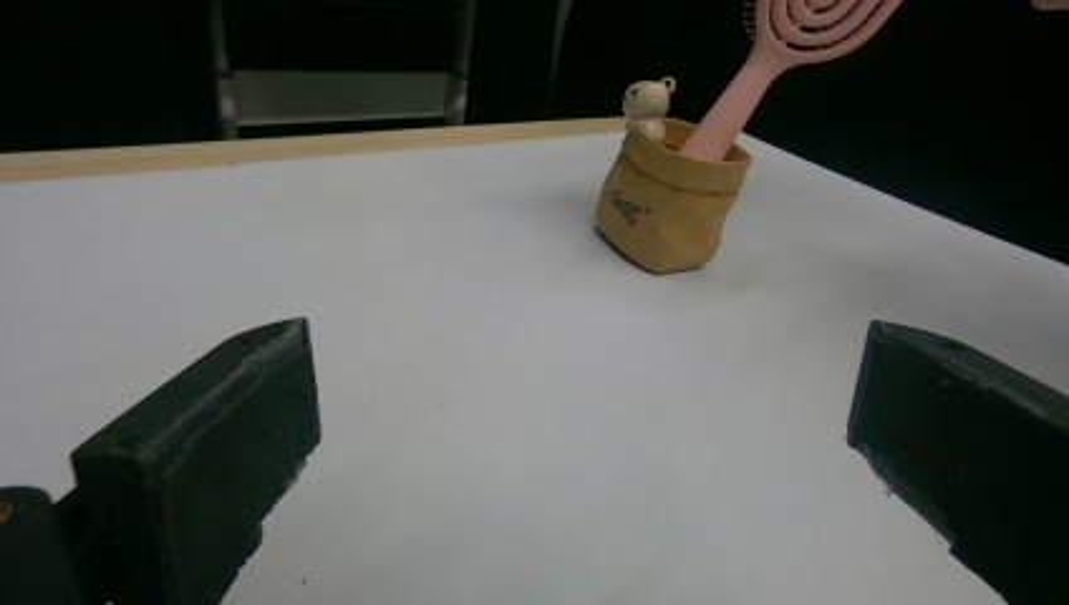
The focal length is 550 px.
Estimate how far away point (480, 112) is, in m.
2.063
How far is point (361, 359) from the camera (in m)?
0.236
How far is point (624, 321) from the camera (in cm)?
29.9
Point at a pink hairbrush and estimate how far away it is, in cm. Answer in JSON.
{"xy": [808, 31], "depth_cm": 31.7}
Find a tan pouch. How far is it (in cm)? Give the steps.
Position in the image: (669, 195)
Opposite edges: (611, 169), (722, 222)
Size in pixels = sqrt((722 - 611)**2 + (222 - 169)**2) = 123 px
Real size ~ 7.7 cm
Depth = focal length * real size / size in pixels = 550 * 7.7 / 123 = 34.4 cm
